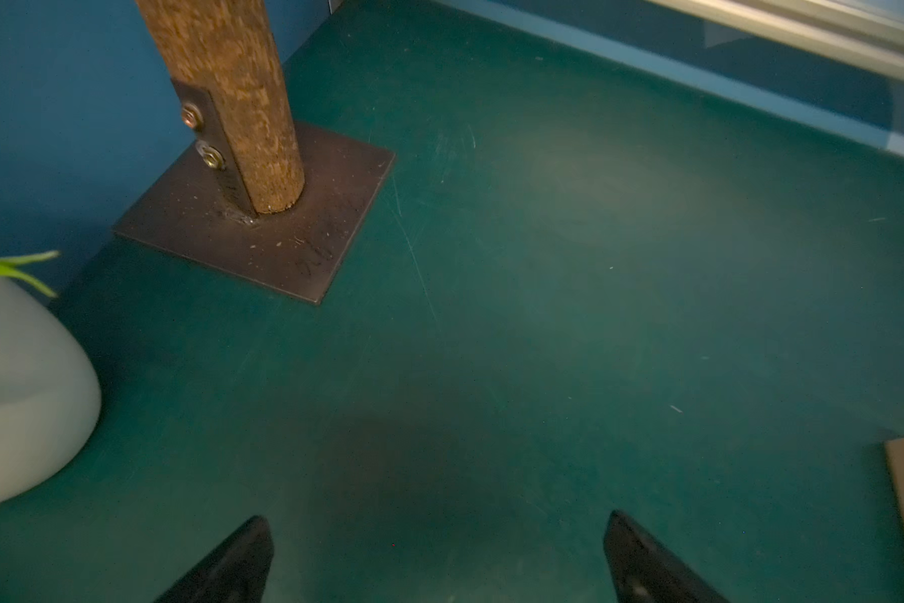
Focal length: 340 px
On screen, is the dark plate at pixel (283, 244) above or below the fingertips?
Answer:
above
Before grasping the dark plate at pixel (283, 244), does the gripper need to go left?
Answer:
yes
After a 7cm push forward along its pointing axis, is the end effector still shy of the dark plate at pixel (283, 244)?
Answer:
yes
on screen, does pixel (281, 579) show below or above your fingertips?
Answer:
below
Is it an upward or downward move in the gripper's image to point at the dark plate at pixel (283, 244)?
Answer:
up
